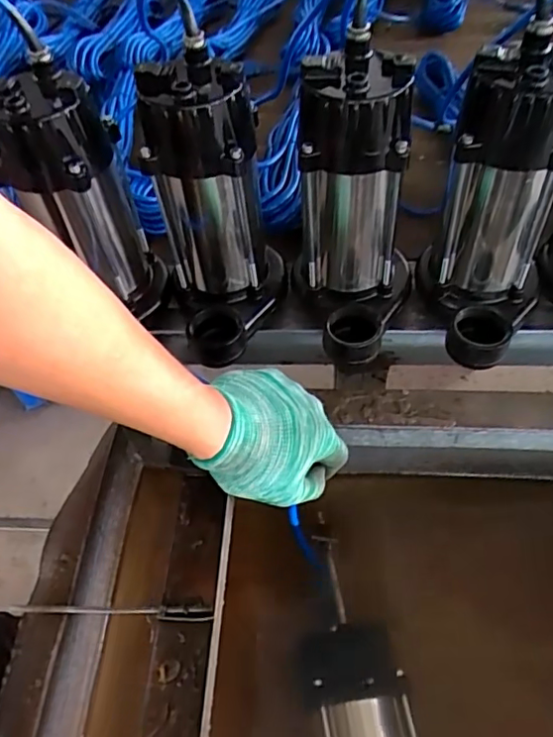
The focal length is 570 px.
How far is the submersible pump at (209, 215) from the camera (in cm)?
51.1
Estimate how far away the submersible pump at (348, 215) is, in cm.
50.5
